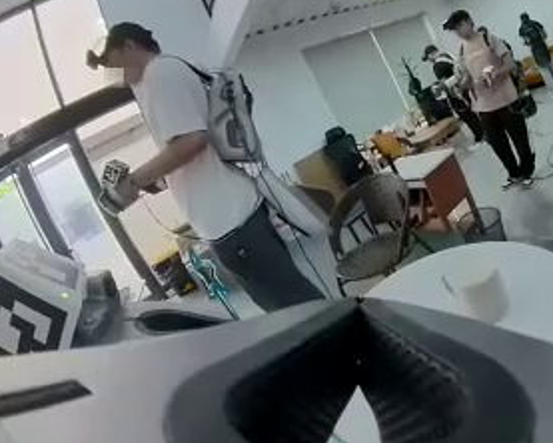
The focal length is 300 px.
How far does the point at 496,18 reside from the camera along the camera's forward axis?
3.445 m

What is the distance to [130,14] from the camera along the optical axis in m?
3.408

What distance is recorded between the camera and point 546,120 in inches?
105.37

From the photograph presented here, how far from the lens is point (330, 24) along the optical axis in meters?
4.130

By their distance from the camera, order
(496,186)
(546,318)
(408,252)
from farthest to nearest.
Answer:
(496,186)
(408,252)
(546,318)

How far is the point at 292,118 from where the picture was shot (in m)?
4.225

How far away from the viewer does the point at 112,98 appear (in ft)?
12.363

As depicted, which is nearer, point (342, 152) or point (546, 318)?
point (546, 318)

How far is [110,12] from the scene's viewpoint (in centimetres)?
334.3

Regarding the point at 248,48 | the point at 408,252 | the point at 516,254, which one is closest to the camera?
the point at 516,254

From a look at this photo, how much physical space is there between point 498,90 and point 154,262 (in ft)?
14.308

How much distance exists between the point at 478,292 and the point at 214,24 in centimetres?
409.3

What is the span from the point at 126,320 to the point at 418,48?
19.112 ft

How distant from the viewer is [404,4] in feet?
13.713

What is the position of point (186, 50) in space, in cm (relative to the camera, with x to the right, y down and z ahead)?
(-129.2, -216.2, 367.0)

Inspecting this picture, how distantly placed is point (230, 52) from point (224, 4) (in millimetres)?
662

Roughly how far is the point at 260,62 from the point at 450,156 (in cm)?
321.5

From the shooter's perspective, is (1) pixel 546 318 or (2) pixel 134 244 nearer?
(1) pixel 546 318

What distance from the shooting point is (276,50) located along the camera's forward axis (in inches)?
158.61

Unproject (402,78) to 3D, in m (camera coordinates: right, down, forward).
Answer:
(2.117, -2.469, 4.526)

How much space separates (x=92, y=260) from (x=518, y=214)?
4.773 meters

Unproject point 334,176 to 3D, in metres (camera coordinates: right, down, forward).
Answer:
(0.836, -0.652, 4.388)
